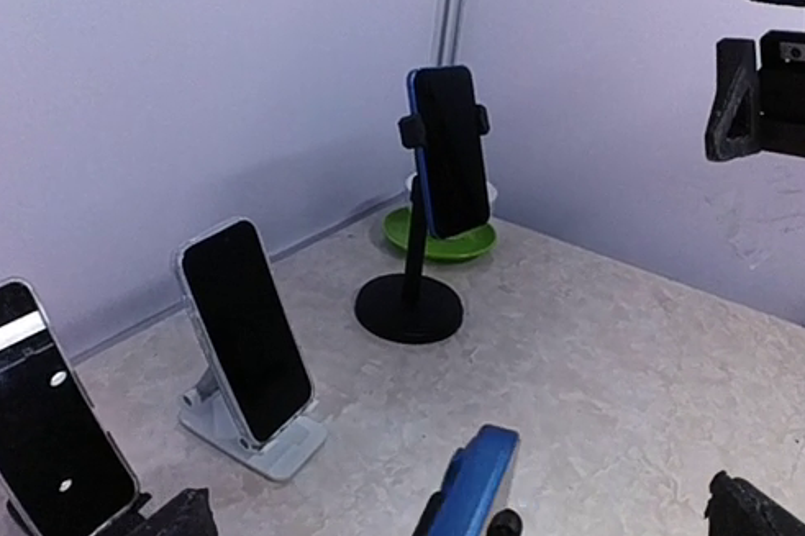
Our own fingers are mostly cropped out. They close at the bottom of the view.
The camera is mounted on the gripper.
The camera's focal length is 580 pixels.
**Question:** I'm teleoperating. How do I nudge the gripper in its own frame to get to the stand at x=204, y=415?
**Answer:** Left 199 millimeters / down 221 millimeters / forward 249 millimeters

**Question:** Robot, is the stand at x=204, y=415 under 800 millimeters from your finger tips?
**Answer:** Yes

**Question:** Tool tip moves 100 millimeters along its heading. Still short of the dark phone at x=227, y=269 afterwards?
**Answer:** Yes

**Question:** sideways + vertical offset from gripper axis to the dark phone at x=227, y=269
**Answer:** Left 149 millimeters / down 89 millimeters

